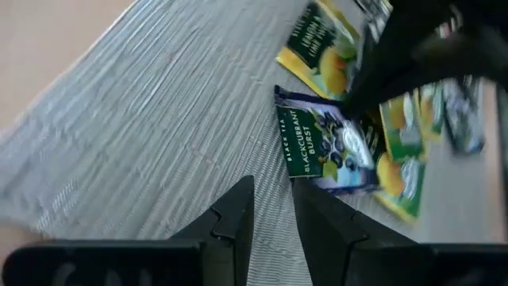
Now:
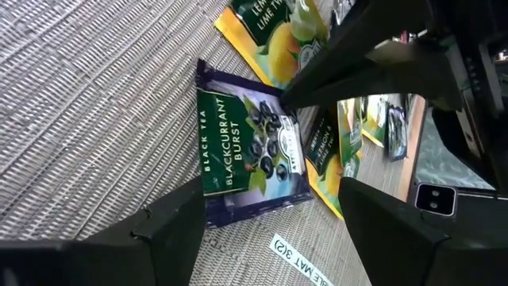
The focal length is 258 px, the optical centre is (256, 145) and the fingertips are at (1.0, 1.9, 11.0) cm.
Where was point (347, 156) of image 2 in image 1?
[399, 152]
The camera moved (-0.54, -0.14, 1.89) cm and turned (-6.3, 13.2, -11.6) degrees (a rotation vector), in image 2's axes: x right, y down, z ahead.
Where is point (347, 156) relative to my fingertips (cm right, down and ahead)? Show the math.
In image 1: (399, 152)
Lens distortion: too large to triangulate
Depth: about 18.4 cm
Right of the camera = (x - centre x) * depth / focal length = (347 - 256) * 18.4 / 258 = 6.5 cm
Down from the camera = (y - centre y) * depth / focal length = (156 - 145) * 18.4 / 258 = 0.8 cm
Offset = (right, down, depth) - fingertips = (6.5, 0.8, 18.4) - (1.0, 1.9, 11.0) = (5.5, -1.1, 7.4) cm
Between the fingers? no
